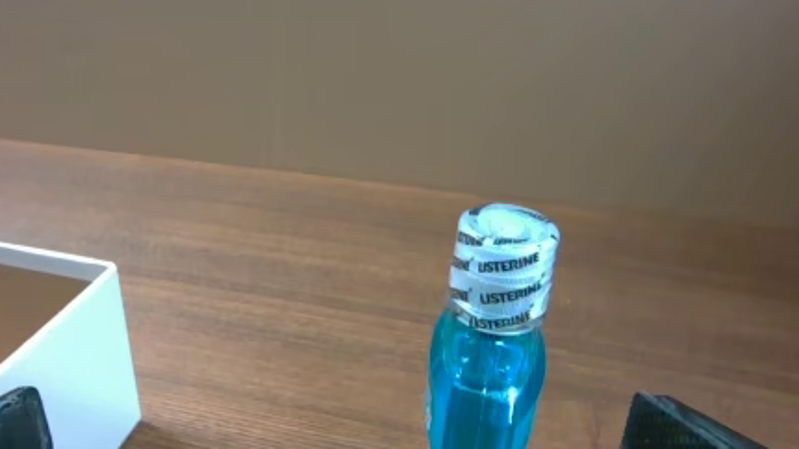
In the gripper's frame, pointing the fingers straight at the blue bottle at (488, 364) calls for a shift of 4.1 cm right and 4.9 cm down.
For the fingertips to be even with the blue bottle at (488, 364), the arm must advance 7.2 cm.
